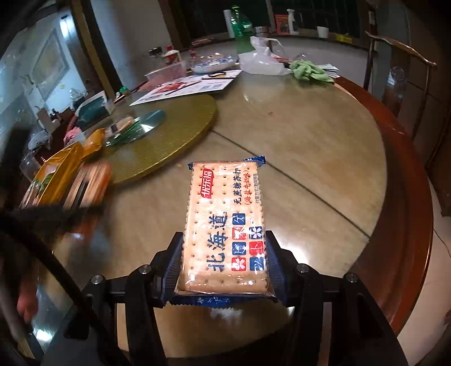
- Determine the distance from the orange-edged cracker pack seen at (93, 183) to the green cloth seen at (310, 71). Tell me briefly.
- ~496 millimeters
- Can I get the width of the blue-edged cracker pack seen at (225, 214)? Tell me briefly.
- 55 millimeters or so.
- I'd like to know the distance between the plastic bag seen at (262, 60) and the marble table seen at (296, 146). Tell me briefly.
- About 292 millimeters, straight-line.
